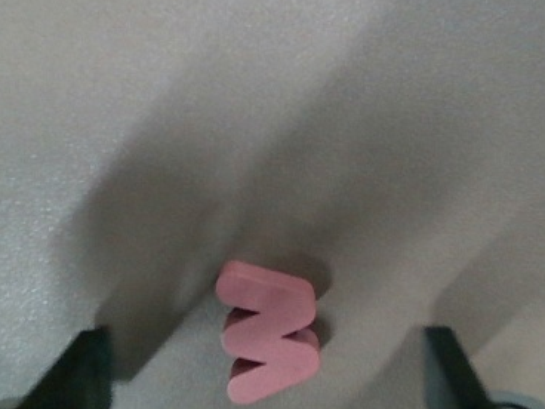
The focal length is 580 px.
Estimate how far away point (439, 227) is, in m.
0.15
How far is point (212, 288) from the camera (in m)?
0.15
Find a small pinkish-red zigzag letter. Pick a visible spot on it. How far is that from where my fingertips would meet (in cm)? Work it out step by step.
Where the fingertips would meet: at (267, 340), depth ~ 16.4 cm
Small pinkish-red zigzag letter: at (270, 343), depth ~ 14.6 cm
Ahead = object depth - fingertip depth = 14.6 - 16.4 = -1.8 cm
Right of the fingertips ~ 0.2 cm
Down from the fingertips ~ -0.6 cm
Total distance = sqrt(ahead**2 + right**2 + down**2) = sqrt((-1.8)**2 + 0.2**2 + (-0.6)**2) = 1.9 cm
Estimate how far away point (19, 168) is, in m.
0.14
